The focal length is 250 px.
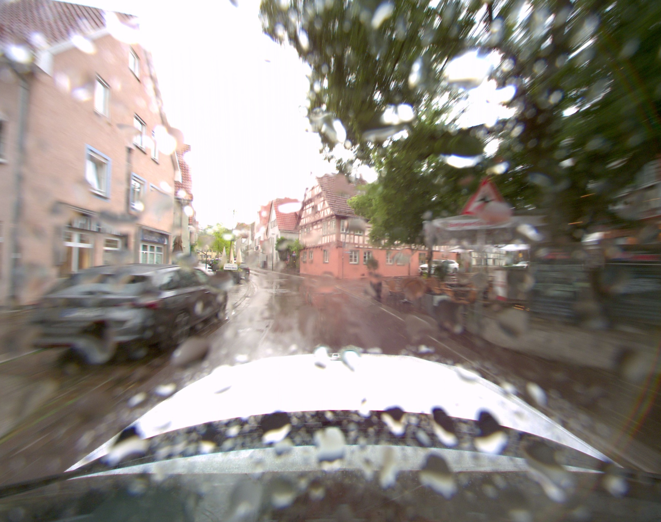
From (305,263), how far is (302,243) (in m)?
2.17

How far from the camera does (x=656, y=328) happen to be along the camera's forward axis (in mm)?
3969

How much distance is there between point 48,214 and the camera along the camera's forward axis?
6953mm

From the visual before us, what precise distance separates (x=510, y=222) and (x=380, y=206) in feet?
17.9

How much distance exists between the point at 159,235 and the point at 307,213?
603 inches

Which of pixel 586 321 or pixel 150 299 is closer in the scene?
pixel 150 299

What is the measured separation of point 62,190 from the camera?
738 cm

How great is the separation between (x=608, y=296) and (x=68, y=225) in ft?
43.6

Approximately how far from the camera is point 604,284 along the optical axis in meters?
4.34

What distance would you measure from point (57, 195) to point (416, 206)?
461 inches

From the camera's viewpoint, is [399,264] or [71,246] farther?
[399,264]

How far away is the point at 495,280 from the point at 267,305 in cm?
686

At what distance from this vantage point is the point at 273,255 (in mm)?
39181

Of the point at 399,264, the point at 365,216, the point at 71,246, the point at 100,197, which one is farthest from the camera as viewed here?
the point at 399,264

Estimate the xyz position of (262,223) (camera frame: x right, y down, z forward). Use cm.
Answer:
(-1470, -728, 5002)

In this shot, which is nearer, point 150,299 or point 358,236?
point 150,299

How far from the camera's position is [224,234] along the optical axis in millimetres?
30484

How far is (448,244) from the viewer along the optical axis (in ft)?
32.8

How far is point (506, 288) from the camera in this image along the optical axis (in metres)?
5.94

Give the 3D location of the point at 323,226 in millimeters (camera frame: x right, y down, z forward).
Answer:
(-1109, -3141, 23803)

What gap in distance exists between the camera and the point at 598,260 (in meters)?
4.43

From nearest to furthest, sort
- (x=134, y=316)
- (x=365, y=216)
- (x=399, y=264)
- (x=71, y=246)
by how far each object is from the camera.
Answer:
(x=134, y=316) → (x=71, y=246) → (x=365, y=216) → (x=399, y=264)

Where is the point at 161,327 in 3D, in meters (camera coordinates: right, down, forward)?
(-2.70, 1.05, 3.85)
